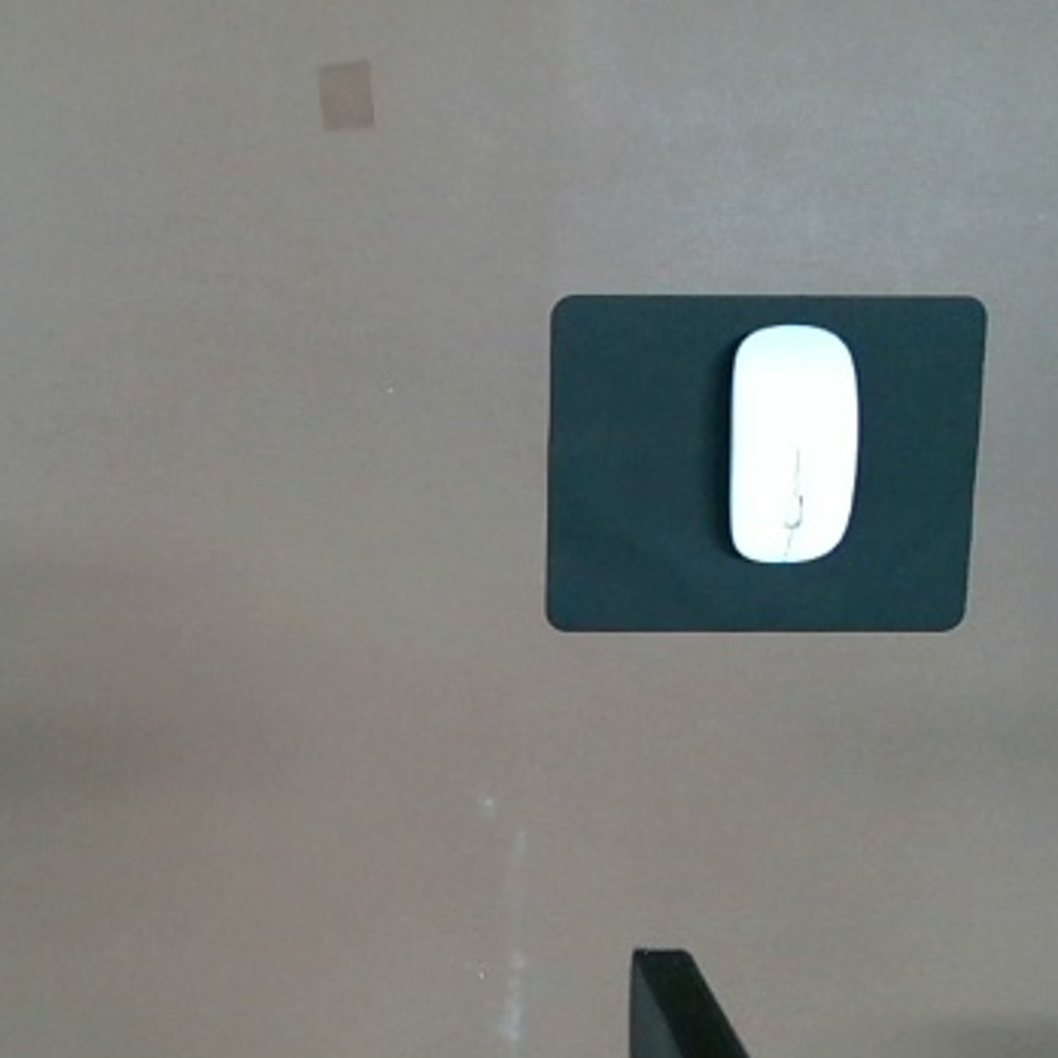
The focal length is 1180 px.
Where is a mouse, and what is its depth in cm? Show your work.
Pixel: (795, 381)
Endpoints: (793, 326), (793, 560)
Apparent span = 560 − 326 = 234 px
True span ≈ 11.1 cm
Distance = focal length × true span ÷ apparent span = 1180 × 11.1 ÷ 234 = 56.0 cm
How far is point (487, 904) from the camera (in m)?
0.602
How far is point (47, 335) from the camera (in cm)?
56.0
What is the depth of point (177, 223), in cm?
55.2
